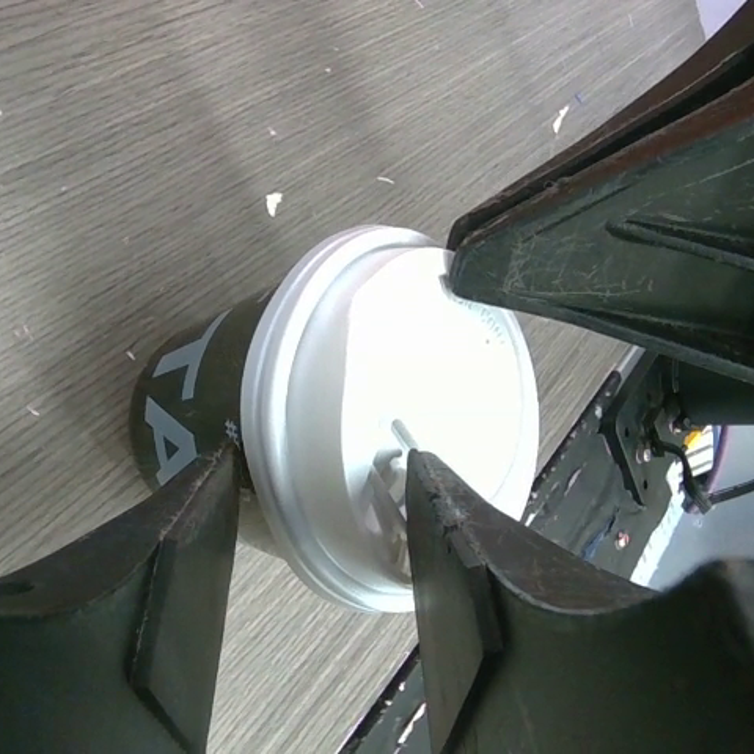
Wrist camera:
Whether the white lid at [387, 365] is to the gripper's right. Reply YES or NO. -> YES
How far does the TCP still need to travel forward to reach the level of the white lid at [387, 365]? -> 1.3 cm
